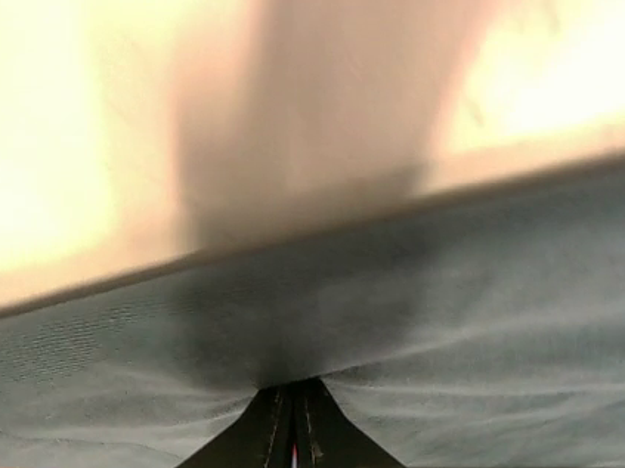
how far left-right is the blue fabric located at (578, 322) relative to the hand
In metres, please. Tell me briefly. Answer: 0.057 m to the right, roughly.
